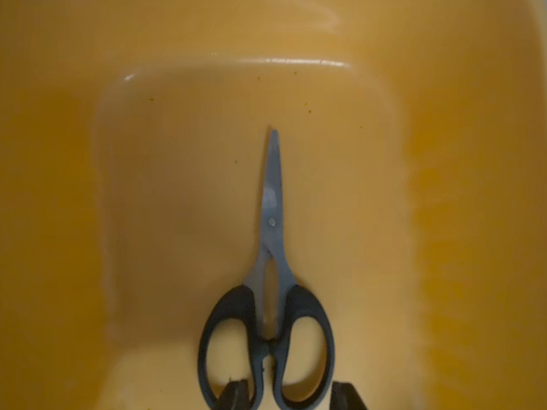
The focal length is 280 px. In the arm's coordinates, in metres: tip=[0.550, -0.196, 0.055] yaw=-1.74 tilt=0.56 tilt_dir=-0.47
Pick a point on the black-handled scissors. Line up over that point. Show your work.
Black-handled scissors: pixel (241, 305)
Where the gripper would land: (274, 359)
Error right in the picture ≈ -0.015 m
Error up in the picture ≈ 0.023 m
Picture right, in the arm's axes = (cos(yaw), sin(yaw)) = (cos(-1.74), sin(-1.74)) = (-0.168, -0.986)
Picture up, in the arm's axes = (-sin(yaw), cos(yaw)) = (0.986, -0.168)
Move = error right × picture right + error up × picture up = -0.015 × (-0.168, -0.986) + 0.023 × (0.986, -0.168) = (0.025, 0.011) m
Goal = tip + move = (0.550, -0.196) + (0.025, 0.011) = (0.575, -0.185) m
Length of the move = √(0.025² + 0.011²) = 0.027 m
Lined up already (within 0.02 m)? 0.027 ≥ 0.02, so no
